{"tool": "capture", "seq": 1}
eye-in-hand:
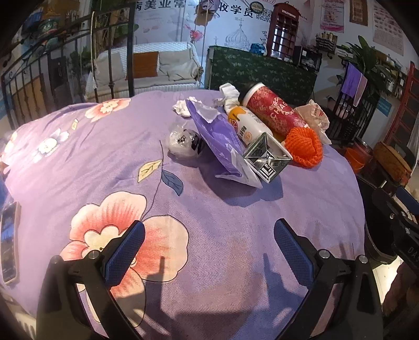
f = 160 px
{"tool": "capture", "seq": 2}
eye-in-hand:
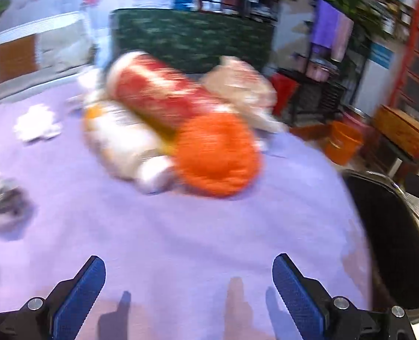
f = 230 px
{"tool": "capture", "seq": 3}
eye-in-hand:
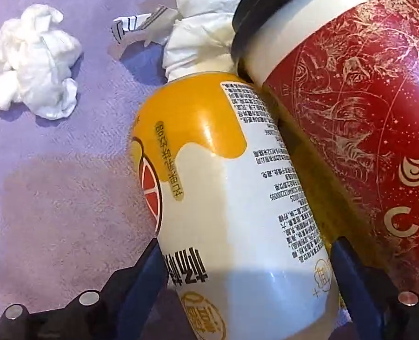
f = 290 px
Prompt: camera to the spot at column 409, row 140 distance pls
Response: The spot at column 409, row 140 lies at roughly 6.7cm from the camera.

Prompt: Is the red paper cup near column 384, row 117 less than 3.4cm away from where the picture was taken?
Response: no

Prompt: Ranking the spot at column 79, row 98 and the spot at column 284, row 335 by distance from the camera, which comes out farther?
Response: Of the spot at column 79, row 98 and the spot at column 284, row 335, the more distant from the viewpoint is the spot at column 79, row 98.

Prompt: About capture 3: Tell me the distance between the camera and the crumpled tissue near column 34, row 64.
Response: The crumpled tissue near column 34, row 64 appears at a camera distance of 12.5cm.

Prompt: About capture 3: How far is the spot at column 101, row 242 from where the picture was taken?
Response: Measured from the camera, the spot at column 101, row 242 is 12.1cm away.

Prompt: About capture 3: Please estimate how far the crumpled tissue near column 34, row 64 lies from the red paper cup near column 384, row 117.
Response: The red paper cup near column 384, row 117 lies at a distance from the crumpled tissue near column 34, row 64 of about 16.0cm.

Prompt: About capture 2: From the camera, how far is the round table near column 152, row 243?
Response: The depth of the round table near column 152, row 243 is 16.3cm.

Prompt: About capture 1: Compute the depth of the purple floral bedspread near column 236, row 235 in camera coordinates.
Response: The depth of the purple floral bedspread near column 236, row 235 is 17.1cm.

